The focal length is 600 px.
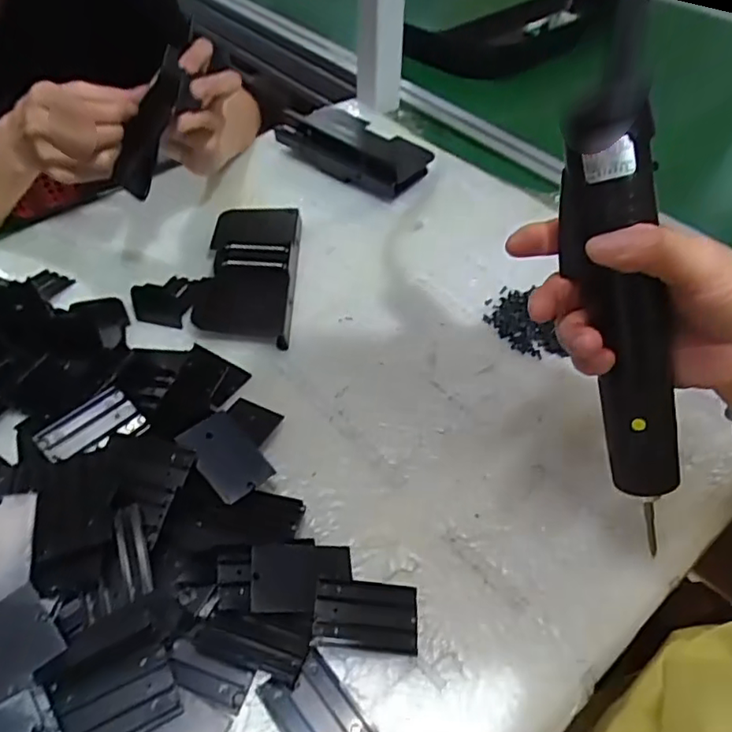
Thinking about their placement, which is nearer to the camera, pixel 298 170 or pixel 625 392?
pixel 625 392

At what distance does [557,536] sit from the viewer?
1.167 feet

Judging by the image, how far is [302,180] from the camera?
61.9 centimetres

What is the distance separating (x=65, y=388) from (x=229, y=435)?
13.7cm

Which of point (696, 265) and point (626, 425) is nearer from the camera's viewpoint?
point (696, 265)

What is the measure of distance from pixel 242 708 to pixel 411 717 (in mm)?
83

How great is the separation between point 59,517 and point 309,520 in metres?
0.135

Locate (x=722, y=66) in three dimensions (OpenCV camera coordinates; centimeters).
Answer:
(42.6, -35.8, 71.6)

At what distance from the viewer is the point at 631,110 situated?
1007 mm

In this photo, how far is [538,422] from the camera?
40.7 cm

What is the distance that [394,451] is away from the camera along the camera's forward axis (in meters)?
0.393

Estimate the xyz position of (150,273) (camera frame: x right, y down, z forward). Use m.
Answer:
(-0.183, -0.079, 0.507)

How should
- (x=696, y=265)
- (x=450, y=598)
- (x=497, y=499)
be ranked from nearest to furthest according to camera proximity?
(x=696, y=265) < (x=450, y=598) < (x=497, y=499)

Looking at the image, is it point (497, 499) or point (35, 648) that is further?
point (497, 499)

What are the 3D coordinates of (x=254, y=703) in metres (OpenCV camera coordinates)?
(-0.055, 0.166, 0.292)

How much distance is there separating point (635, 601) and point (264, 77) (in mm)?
937

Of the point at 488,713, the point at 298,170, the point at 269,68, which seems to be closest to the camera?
the point at 488,713

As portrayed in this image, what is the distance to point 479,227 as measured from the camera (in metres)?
0.556

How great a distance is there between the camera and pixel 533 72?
2.628 feet

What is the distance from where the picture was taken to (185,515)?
0.332 metres

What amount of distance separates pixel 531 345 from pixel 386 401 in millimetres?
126

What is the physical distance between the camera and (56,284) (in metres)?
0.504

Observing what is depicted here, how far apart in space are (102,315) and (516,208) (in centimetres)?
38.2
